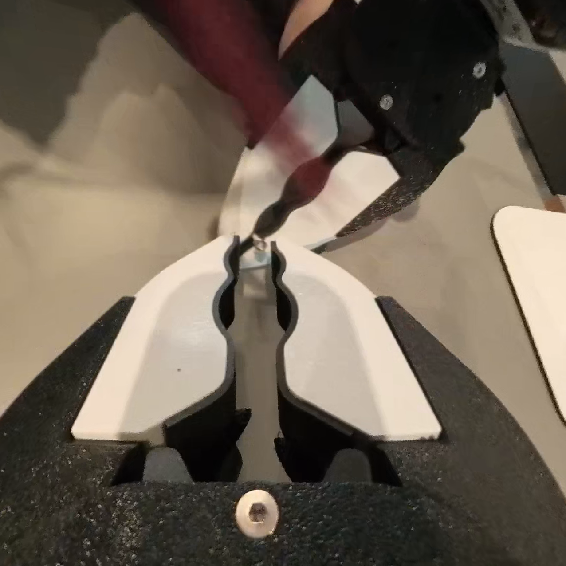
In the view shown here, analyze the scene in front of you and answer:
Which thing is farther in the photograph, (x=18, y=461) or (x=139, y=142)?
(x=139, y=142)

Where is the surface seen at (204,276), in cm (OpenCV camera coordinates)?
(-2.3, -0.2, 10.1)

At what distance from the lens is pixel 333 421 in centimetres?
6.7

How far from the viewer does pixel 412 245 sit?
0.24 metres

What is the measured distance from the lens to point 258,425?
0.16 m

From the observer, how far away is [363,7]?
0.462 feet

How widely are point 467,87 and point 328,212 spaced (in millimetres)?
79

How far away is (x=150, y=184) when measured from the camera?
19.2cm

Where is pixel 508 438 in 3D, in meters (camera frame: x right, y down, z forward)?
(0.038, 0.026, 0.066)

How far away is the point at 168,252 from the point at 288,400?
0.430ft

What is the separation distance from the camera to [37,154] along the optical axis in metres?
0.18

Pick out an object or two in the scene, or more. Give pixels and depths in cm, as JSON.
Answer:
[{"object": "nut", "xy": [261, 244], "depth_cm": 17.4}, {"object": "silver bolt", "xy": [257, 517], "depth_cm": 5.3}, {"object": "black strip", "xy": [564, 137], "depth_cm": 35.3}]

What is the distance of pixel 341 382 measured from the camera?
7.3cm

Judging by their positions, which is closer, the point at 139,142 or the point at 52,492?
the point at 52,492

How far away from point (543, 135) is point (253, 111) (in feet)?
1.05

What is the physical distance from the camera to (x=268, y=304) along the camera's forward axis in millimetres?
187

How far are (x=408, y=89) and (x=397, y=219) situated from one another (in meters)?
0.10
